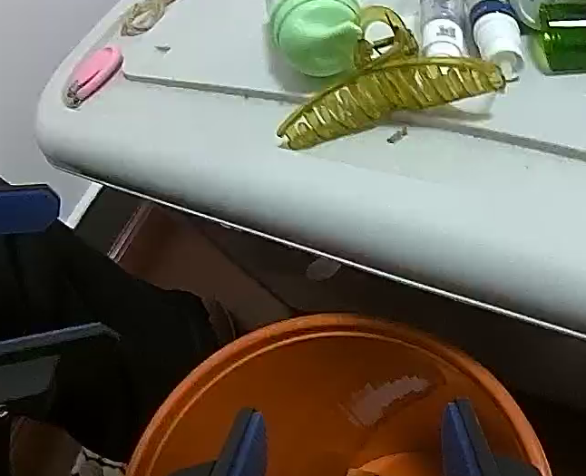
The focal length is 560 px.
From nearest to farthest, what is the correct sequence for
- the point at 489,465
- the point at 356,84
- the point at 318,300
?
the point at 489,465
the point at 356,84
the point at 318,300

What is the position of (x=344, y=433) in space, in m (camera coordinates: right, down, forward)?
(0.040, 0.159, 0.433)

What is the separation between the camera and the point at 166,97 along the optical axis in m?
0.34

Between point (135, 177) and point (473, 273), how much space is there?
7.74 inches

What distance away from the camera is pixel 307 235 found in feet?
0.81

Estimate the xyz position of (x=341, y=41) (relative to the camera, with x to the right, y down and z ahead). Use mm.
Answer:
(21, -92, 248)

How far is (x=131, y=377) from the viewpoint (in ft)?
1.41

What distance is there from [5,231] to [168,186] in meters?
0.12

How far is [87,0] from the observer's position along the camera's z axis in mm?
655

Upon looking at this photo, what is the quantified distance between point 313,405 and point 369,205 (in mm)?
194

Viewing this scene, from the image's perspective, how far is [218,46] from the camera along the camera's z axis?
34.4cm

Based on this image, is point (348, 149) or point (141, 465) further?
point (141, 465)

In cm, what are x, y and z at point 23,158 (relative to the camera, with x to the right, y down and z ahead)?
(-35.0, -10.7, 65.6)

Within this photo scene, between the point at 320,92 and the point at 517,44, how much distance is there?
0.09m

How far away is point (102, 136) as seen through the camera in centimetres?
33.3

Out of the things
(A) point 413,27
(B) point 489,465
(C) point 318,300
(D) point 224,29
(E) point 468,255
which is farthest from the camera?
(C) point 318,300

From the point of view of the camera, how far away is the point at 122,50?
0.39m

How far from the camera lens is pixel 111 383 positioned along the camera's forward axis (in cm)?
41.2

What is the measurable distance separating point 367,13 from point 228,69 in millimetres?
105

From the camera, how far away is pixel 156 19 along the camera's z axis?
40.1 cm

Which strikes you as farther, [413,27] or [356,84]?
[413,27]

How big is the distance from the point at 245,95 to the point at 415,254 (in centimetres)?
14.7
